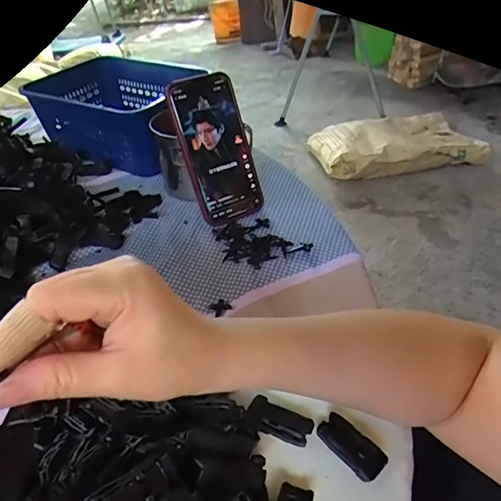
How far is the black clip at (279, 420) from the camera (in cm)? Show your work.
Opposite edges: (249, 405), (309, 434)
Physical size across the view ≈ 4.7 cm
Size in the image = √((309 − 249)² + (434 − 405)²) = 67 px
Focal length ≈ 440 px
Distance from the camera = focal length × physical size ÷ size in the image = 440 × 4.7 ÷ 67 = 30.9 cm
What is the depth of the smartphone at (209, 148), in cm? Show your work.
Opposite edges: (194, 76), (237, 219)
Physical size across the view ≈ 16.7 cm
Size in the image = √((237 − 194)² + (219 − 76)²) = 149 px
Distance from the camera = focal length × physical size ÷ size in the image = 440 × 16.7 ÷ 149 = 49.3 cm
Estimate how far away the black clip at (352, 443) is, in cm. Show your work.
Opposite edges: (322, 421), (377, 476)
Physical size across the view ≈ 5.2 cm
Size in the image = √((377 − 322)² + (476 − 421)²) = 78 px
Distance from the camera = focal length × physical size ÷ size in the image = 440 × 5.2 ÷ 78 = 29.3 cm
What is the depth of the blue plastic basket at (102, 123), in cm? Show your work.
Opposite edges: (20, 92), (206, 71)
Physical size across the view ≈ 28.2 cm
Size in the image = √((206 − 20)² + (92 − 71)²) = 187 px
Distance from the camera = focal length × physical size ÷ size in the image = 440 × 28.2 ÷ 187 = 66.4 cm
